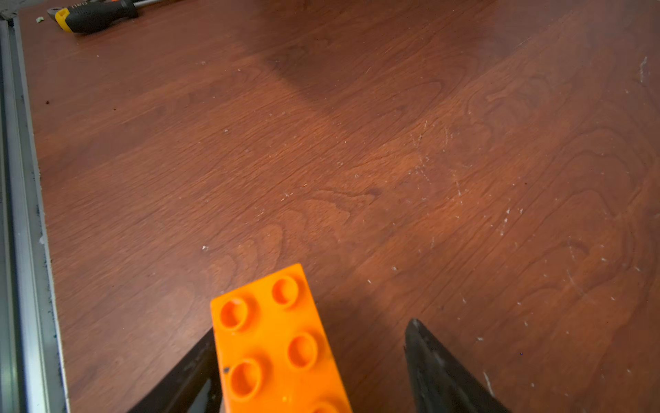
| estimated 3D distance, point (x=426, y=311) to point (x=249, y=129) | 17 cm |
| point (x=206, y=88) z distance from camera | 21 cm |
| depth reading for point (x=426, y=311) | 13 cm |
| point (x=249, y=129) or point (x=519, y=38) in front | Point (x=249, y=129) |
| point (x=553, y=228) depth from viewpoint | 15 cm |
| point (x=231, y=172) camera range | 17 cm |
